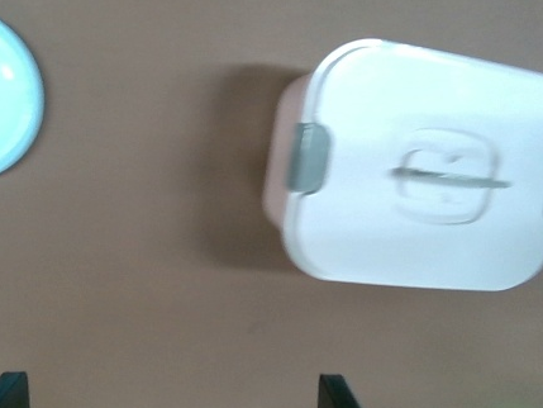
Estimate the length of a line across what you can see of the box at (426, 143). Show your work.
Actual span: about 24.2 cm
Endpoints: (408, 287), (439, 51)
Span in the image = sqrt((439 - 408)^2 + (287 - 51)^2) = 238 px
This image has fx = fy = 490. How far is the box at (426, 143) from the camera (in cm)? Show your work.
Depth = focal length * actual span / span in the image = 490 * 24.2 / 238 = 49.8 cm
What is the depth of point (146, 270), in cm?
61.4
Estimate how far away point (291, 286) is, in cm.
66.3
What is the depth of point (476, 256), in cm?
53.3
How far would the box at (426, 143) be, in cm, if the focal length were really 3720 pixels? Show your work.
Depth = focal length * actual span / span in the image = 3720 * 24.2 / 238 = 378.3 cm
